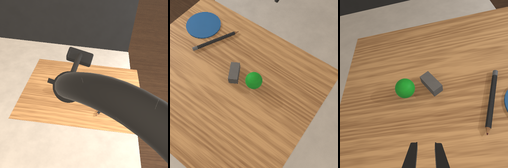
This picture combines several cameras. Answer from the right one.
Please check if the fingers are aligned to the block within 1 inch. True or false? True.
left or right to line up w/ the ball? It's left for the ball.
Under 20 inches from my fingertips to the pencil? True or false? True.
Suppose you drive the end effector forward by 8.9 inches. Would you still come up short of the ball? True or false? False.
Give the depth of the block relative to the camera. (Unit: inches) 11.3 inches from the camera.
